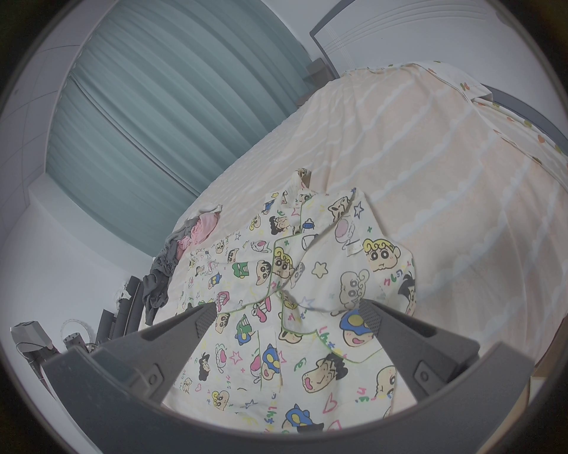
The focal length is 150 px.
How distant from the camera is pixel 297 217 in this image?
26.7 cm

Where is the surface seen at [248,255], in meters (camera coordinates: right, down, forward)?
(-0.079, 0.061, 0.333)

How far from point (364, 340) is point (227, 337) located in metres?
0.236

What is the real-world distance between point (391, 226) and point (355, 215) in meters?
0.054

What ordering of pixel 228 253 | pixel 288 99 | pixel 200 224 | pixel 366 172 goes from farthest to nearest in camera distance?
pixel 288 99
pixel 200 224
pixel 228 253
pixel 366 172

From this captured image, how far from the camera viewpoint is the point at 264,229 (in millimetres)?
342

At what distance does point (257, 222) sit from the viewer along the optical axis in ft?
1.211

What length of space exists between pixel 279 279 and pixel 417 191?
0.806 ft

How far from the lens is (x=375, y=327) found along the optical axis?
7.0 centimetres

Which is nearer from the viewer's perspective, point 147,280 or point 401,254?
point 401,254

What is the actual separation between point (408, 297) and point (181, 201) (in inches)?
78.05

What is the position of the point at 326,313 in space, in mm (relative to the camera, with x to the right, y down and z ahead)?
(47, 94, 152)

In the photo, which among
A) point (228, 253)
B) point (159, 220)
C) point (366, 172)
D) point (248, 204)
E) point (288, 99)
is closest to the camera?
point (366, 172)

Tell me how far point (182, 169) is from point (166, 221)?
77.1 centimetres

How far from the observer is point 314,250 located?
0.221 meters

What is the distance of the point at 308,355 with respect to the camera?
0.456ft

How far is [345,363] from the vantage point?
122mm

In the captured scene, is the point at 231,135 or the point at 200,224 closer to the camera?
the point at 200,224

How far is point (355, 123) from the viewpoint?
302 millimetres

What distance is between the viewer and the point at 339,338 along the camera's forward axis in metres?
0.124

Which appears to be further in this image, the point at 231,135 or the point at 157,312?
the point at 231,135

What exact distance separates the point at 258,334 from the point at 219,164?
1.552m

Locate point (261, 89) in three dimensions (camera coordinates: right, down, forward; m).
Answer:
(-0.185, -1.184, 1.023)
